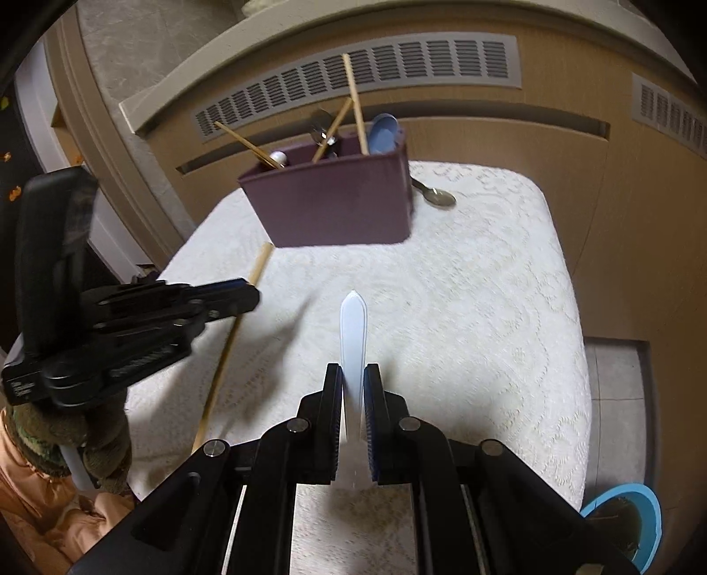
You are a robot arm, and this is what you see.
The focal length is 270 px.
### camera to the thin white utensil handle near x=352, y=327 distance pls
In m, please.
0.121

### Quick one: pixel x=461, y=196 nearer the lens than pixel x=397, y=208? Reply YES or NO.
NO

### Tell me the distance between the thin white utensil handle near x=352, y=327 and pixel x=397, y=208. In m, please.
0.176

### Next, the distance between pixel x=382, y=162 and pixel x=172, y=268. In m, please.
0.397

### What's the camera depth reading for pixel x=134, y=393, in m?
0.246

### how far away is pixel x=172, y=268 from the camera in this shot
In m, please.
0.404

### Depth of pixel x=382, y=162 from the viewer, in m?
0.218

